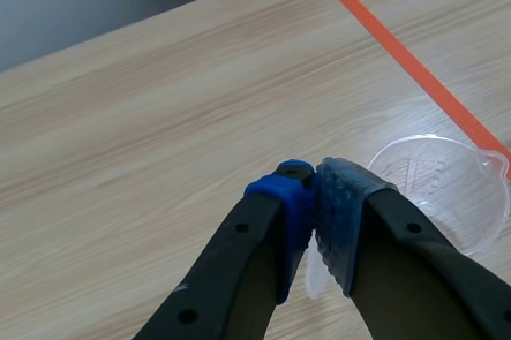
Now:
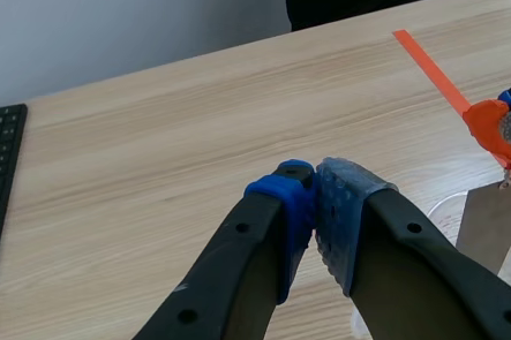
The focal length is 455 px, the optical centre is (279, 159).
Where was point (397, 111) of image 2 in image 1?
[334, 63]
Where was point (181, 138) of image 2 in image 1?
[113, 118]
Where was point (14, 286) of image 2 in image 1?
out of view
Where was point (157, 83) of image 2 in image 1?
[81, 61]
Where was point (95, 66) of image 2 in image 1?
[13, 50]
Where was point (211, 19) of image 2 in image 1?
out of view
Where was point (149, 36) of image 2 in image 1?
[70, 11]
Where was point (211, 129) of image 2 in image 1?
[144, 104]
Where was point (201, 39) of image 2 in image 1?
[129, 9]
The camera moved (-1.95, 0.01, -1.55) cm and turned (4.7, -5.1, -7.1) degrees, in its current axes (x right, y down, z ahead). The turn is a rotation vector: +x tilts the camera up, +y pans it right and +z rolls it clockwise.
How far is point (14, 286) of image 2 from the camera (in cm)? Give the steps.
Match in image 1: out of view, so can't triangulate
Estimated depth ≈ 42.6 cm
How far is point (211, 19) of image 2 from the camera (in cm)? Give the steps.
Match in image 1: out of view, so can't triangulate
Estimated depth ≈ 104.1 cm
